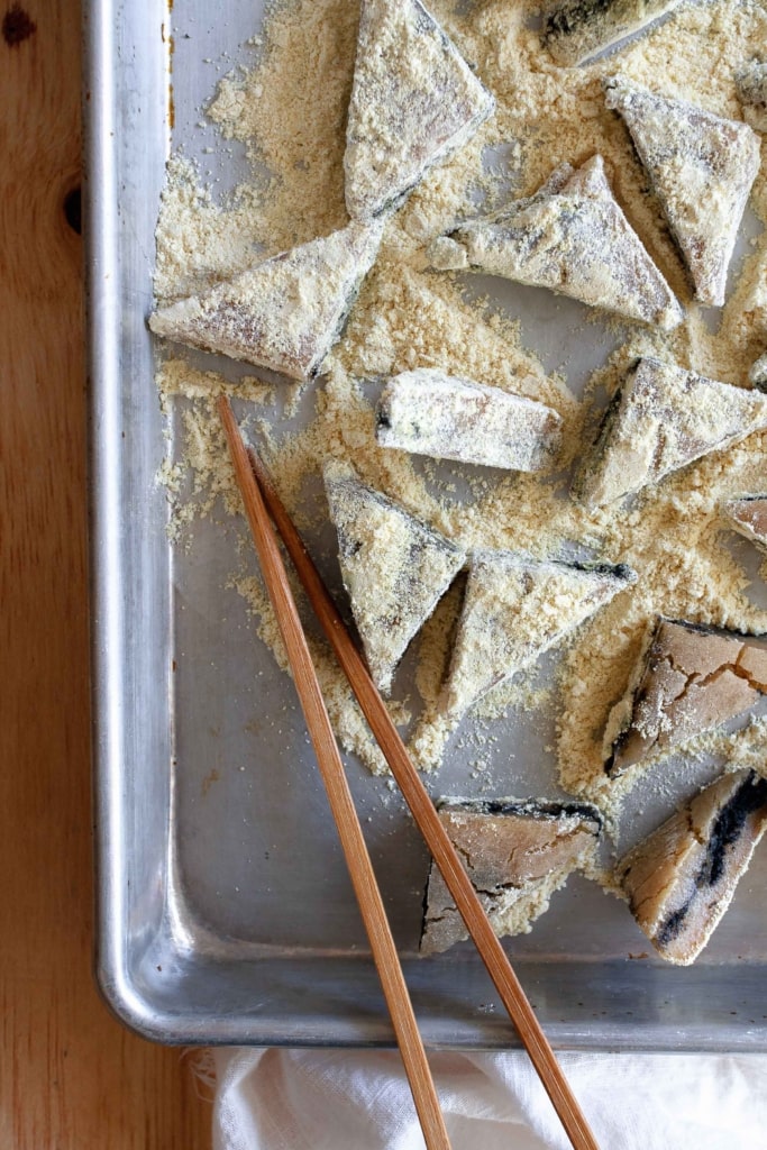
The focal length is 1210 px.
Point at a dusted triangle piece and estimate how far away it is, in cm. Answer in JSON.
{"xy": [569, 247], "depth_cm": 29.8}
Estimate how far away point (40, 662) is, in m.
0.32
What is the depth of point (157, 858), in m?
0.32
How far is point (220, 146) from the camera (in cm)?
31.2
